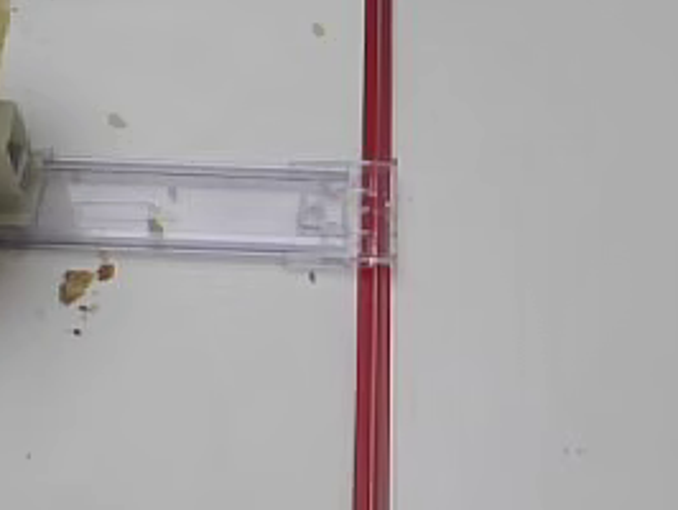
Depth reading at the point at (658, 220), in centimetres? about 41.5 centimetres
how far away is the point at (470, 299) from the camera in this shot
Give it in centimetres. about 39.6 centimetres
Measure the straight-line distance from the point at (490, 195) to the point at (452, 67). Give it in centimetres. about 5.7 centimetres
